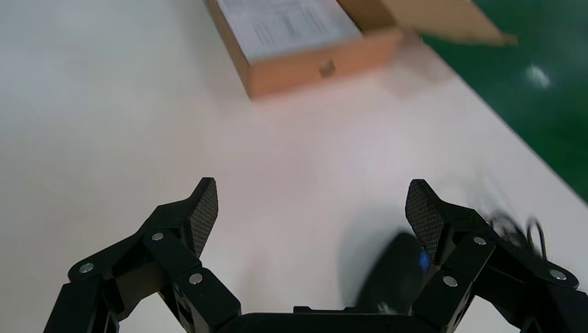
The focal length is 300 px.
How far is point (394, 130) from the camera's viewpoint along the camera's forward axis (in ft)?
1.07

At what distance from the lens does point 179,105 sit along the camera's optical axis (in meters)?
0.29

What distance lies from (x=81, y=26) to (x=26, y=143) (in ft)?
0.49

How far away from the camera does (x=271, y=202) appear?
0.26 metres

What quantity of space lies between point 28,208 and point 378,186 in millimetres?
288

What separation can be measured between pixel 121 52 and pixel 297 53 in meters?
0.19

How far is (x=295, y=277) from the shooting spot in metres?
0.24

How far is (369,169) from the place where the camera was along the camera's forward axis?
0.30 meters

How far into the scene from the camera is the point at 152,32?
333 mm

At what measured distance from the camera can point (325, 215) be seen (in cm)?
26.7

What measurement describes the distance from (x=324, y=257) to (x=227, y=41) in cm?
24.2

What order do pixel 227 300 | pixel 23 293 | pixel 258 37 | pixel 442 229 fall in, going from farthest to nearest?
pixel 258 37
pixel 23 293
pixel 442 229
pixel 227 300

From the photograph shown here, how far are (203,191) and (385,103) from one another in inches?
10.58

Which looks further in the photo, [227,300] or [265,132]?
[265,132]

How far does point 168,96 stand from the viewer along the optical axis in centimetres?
29.6

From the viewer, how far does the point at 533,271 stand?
0.286 ft

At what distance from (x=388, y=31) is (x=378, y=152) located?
0.417 feet

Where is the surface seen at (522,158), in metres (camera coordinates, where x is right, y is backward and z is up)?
(0.254, -0.336, 0.013)

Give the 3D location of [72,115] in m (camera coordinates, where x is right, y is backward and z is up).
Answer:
(-0.199, -0.267, 0.048)

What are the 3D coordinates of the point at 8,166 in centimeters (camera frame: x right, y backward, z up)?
(-22.6, -23.6, 0.2)

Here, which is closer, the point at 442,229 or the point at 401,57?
the point at 442,229

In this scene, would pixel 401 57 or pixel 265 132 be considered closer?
pixel 265 132

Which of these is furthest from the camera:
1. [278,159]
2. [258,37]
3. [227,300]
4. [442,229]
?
[258,37]
